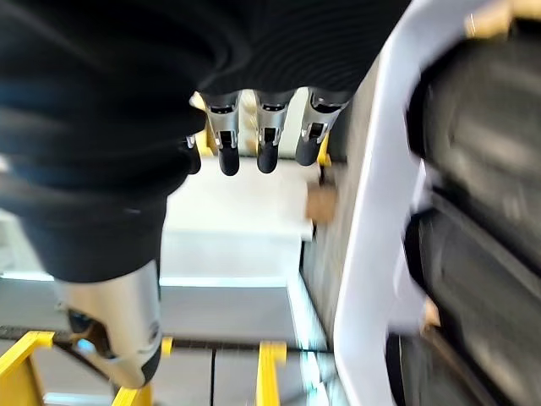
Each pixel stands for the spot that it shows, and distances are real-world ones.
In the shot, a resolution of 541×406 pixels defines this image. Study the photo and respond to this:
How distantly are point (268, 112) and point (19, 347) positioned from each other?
1.109 m

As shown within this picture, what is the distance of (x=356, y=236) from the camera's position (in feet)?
1.475

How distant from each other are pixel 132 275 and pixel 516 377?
323mm

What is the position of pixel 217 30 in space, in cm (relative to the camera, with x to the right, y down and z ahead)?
(-0.8, -3.5, 5.0)

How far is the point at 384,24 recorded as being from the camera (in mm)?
65

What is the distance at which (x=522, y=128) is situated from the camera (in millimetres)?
205

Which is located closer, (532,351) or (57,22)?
(57,22)

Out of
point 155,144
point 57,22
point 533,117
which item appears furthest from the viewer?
point 533,117

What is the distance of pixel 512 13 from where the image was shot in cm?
20.4

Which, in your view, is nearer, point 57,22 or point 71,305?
point 57,22

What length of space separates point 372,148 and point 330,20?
0.369 metres

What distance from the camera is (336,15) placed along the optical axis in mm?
60

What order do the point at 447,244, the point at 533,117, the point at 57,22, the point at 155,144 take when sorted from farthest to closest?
the point at 447,244
the point at 533,117
the point at 155,144
the point at 57,22

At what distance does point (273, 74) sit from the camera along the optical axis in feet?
0.244

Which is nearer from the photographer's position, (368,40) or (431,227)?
(368,40)

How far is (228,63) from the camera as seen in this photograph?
64mm

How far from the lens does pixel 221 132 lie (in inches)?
5.79

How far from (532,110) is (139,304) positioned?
286 millimetres

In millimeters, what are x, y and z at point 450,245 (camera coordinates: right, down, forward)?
(229, 35, 318)

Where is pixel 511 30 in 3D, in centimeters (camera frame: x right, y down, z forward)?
(20.2, -14.8, 20.6)

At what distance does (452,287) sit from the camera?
12.30 inches
